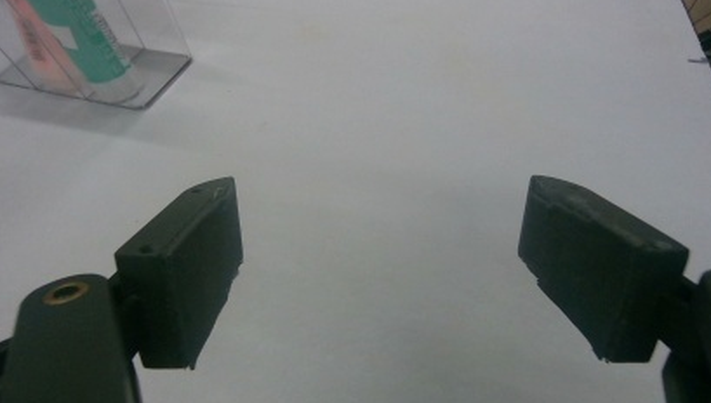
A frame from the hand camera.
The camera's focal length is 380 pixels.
Input: Estimate the camera's range to the box at (x=150, y=75).
Output: 234 mm
Input: What's the distance to the spot at pixel (x=482, y=136) from the camera position?
Output: 203 mm
Input: What's the depth to the spot at pixel (x=296, y=145)?
Output: 204 mm
Input: camera to the spot at pixel (x=553, y=120) distance pls
Output: 207 mm
Input: What's the camera's distance to the spot at pixel (x=232, y=134)?
Output: 212 mm
Input: How much farther off is the spot at pixel (x=87, y=145) than the spot at pixel (x=644, y=299)?
Output: 143 mm
